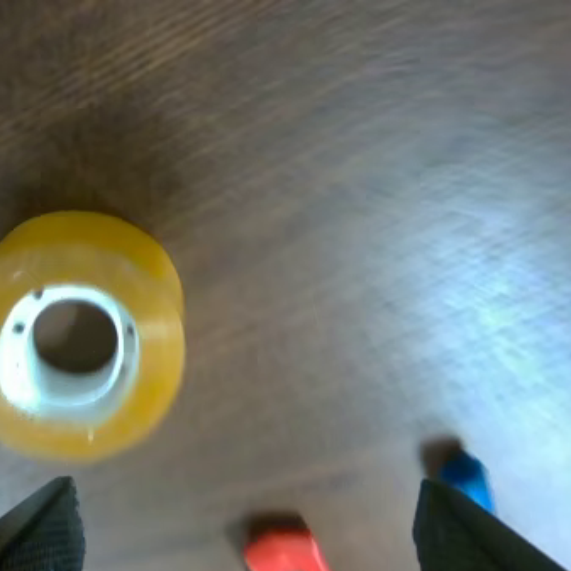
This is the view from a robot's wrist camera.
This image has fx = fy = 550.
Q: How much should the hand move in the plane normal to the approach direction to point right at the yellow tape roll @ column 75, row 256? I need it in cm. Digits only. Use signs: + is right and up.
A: [-3.5, 3.4]
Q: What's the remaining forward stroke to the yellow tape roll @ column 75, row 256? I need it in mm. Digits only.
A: 30
